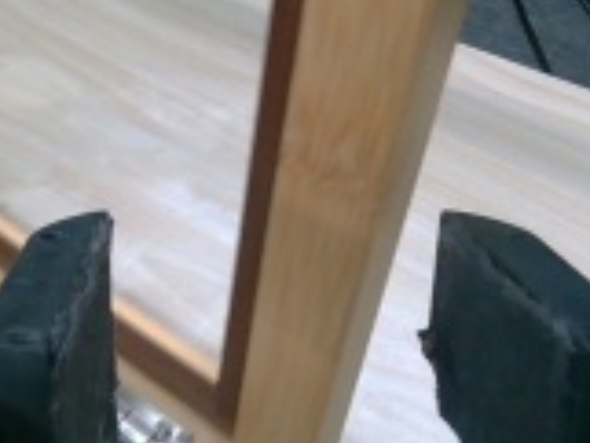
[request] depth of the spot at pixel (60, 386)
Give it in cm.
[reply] 7.2
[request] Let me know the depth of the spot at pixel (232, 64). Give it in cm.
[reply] 13.4
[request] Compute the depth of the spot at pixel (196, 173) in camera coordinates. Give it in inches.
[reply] 6.1
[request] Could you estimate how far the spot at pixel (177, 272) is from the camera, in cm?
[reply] 17.3
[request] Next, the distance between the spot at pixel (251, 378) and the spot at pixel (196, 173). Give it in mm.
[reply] 41
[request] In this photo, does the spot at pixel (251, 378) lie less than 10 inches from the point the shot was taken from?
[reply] yes
